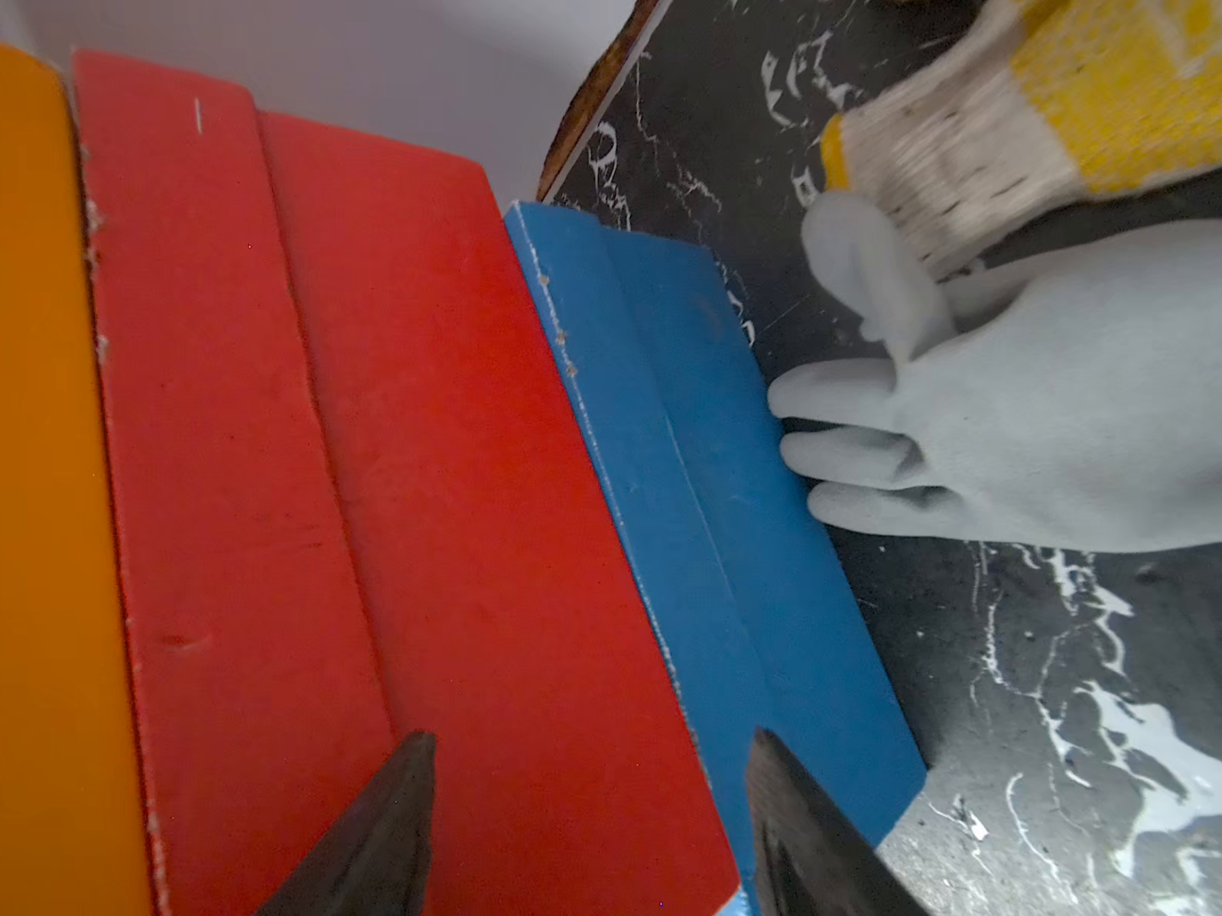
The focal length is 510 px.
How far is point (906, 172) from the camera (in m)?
0.17
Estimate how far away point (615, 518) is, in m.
0.17
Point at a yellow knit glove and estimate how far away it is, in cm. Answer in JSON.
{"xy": [1072, 118], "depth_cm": 14.6}
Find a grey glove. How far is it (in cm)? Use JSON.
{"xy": [1113, 436], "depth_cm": 14.1}
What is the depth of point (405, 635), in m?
0.12
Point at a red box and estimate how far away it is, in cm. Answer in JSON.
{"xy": [436, 474], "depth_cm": 13.8}
